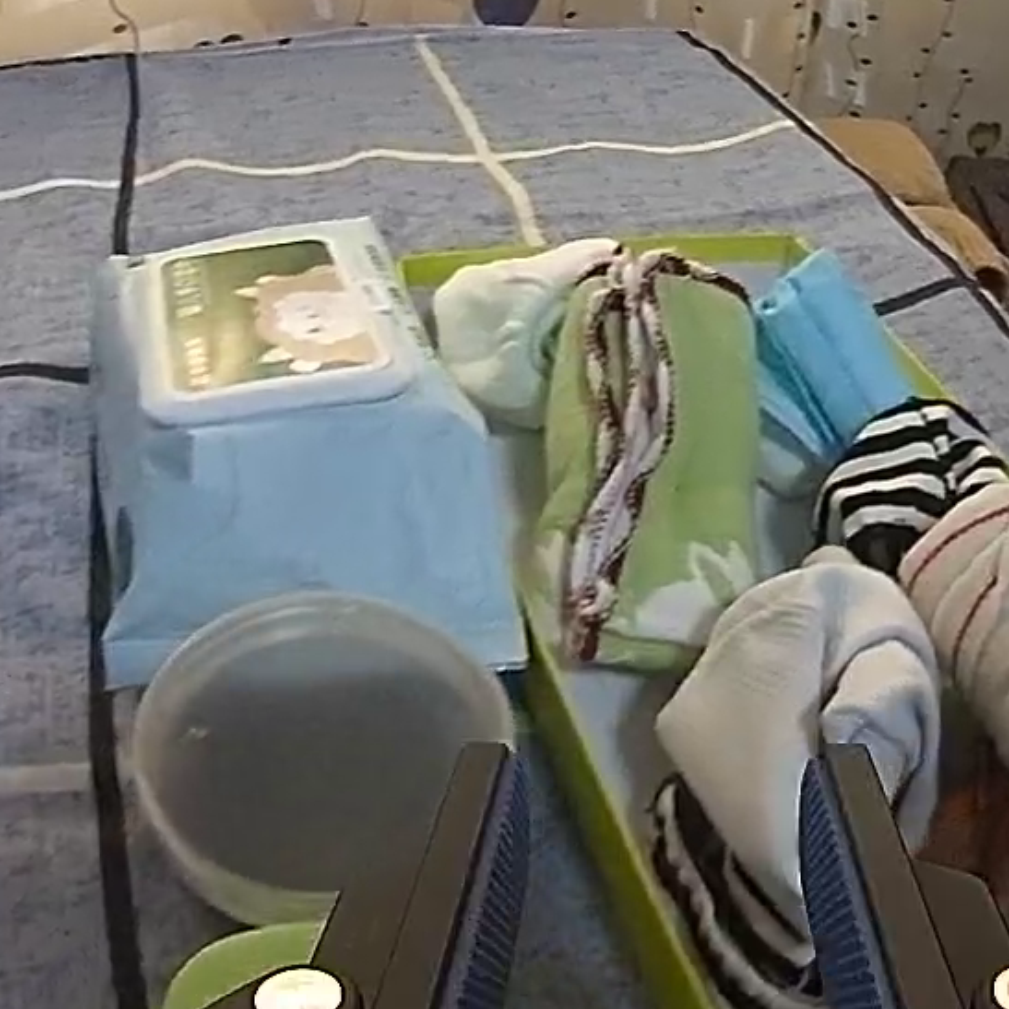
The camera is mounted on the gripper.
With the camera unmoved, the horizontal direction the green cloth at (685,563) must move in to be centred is left.
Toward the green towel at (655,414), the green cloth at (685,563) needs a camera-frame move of 0.3 inches left, 1.4 inches up and 0.3 inches forward.
